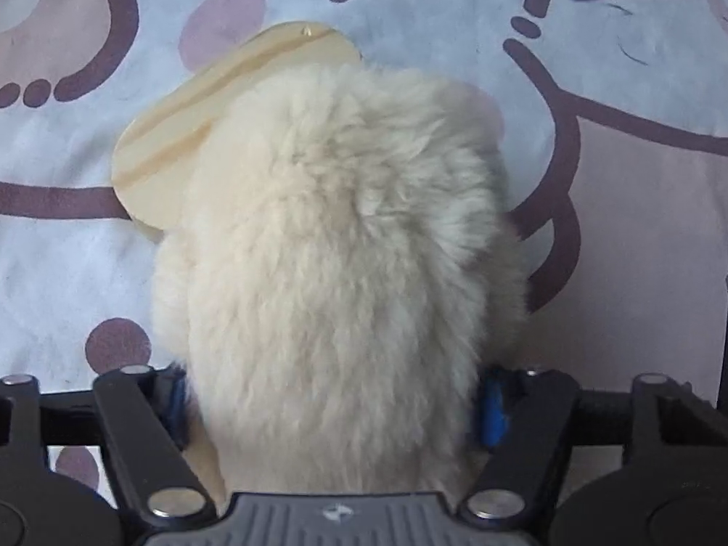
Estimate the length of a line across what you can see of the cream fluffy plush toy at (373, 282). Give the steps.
Real size ≈ 9.2 cm
Endpoints: (155, 274), (524, 289)
Size in pixels = √((524 - 155)² + (289 - 274)²) = 369 px
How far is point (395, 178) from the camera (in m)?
0.120
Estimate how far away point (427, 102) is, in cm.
12.9
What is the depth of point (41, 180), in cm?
17.4
